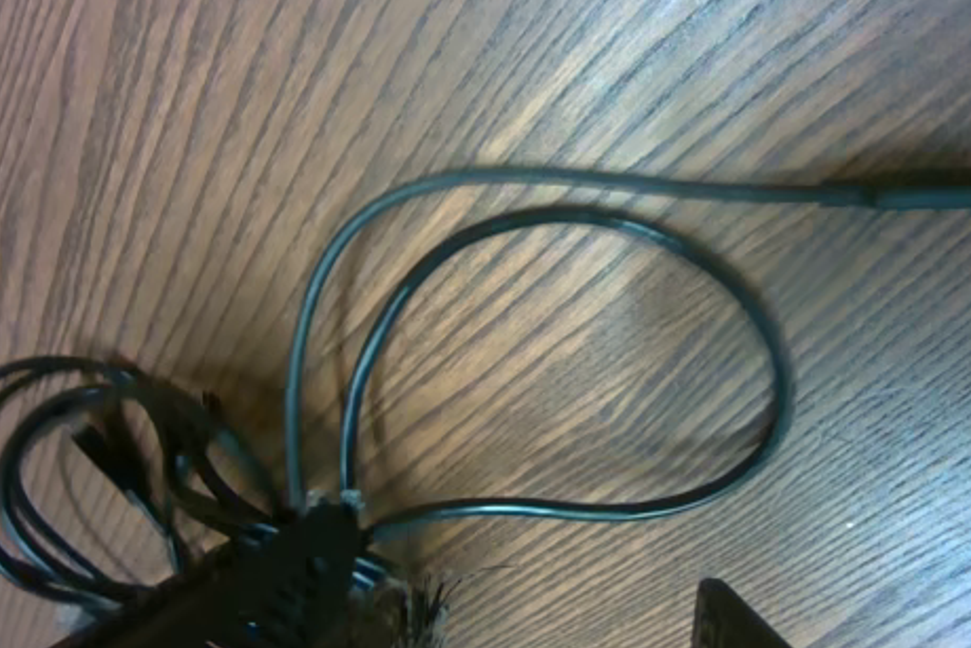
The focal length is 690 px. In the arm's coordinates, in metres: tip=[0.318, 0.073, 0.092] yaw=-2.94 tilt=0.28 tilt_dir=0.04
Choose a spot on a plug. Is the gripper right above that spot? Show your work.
Plug: at (938, 191)
Going straight down, the gripper lands at: (675, 356)
Offset right in the picture ≈ 0.056 m
Offset up in the picture ≈ 0.047 m
Picture right, in the arm's axes = (cos(yaw), sin(yaw)) = (cos(-2.94), sin(-2.94)) = (-0.980, -0.200)
Picture up, in the arm's axes = (-sin(yaw), cos(yaw)) = (0.200, -0.980)
Move = offset right × picture right + offset up × picture up = 0.056 × (-0.980, -0.200) + 0.047 × (0.200, -0.980) = (-0.045, -0.057) m
Target = tip + move = (0.318, 0.073) + (-0.045, -0.057) = (0.273, 0.016) m
Length of the move = √((-0.045)² + (-0.057)²) = 0.073 m
Lined up (within 0.02 m)? 0.073 ≥ 0.02, so no
